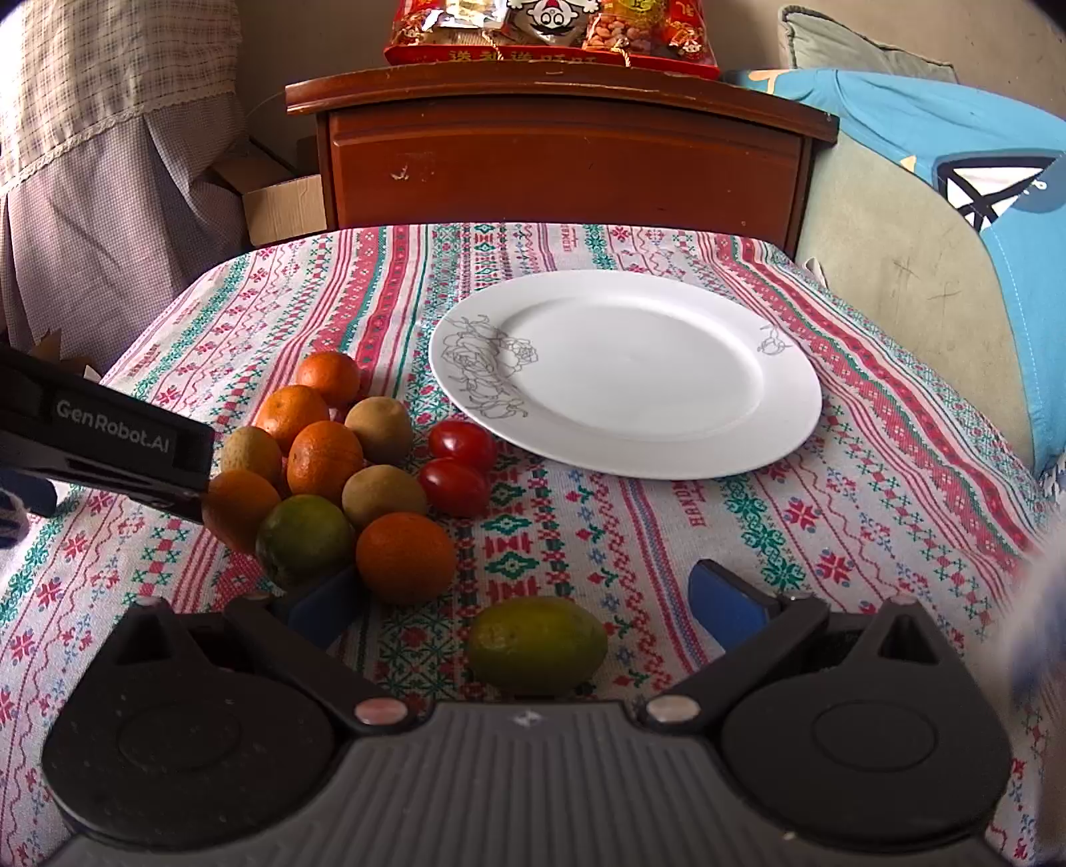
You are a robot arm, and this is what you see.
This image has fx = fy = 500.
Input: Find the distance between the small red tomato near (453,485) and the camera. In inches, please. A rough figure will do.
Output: About 7 inches
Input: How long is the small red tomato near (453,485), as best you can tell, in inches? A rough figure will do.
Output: About 1 inch
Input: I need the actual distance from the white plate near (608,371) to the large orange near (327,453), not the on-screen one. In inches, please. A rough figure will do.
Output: About 6 inches
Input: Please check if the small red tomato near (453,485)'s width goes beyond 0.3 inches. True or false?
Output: True
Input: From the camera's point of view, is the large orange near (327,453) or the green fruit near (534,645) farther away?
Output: The large orange
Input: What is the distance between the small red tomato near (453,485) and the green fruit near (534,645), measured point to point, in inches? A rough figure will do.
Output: About 3 inches
